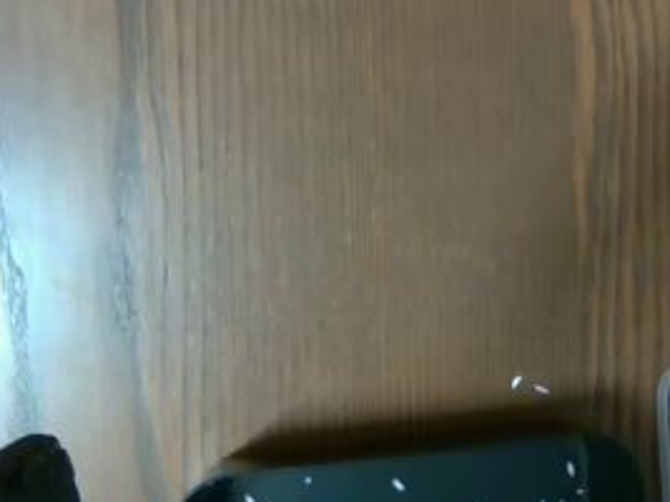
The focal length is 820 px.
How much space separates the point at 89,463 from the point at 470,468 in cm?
15.8

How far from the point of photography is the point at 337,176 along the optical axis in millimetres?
350

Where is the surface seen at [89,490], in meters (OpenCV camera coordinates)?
(-0.098, 0.096, 0.353)

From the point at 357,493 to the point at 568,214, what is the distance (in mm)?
152

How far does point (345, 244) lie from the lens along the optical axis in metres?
0.353

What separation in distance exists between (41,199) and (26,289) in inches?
1.44

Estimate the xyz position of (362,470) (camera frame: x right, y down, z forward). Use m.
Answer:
(0.013, 0.092, 0.354)

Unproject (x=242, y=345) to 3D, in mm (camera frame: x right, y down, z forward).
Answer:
(-37, 39, 353)

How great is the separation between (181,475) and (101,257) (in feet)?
0.316

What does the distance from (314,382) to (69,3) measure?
185 millimetres

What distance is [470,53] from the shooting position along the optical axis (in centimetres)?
35.1

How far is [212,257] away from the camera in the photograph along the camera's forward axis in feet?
1.145

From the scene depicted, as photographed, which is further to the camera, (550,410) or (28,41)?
(550,410)

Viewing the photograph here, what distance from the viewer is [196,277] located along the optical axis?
0.349 meters

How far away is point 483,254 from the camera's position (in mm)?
358

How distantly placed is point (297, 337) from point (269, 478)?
0.058 m

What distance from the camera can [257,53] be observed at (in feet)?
1.127

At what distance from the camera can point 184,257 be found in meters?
0.348

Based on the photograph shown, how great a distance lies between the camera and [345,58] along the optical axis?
34.7 cm
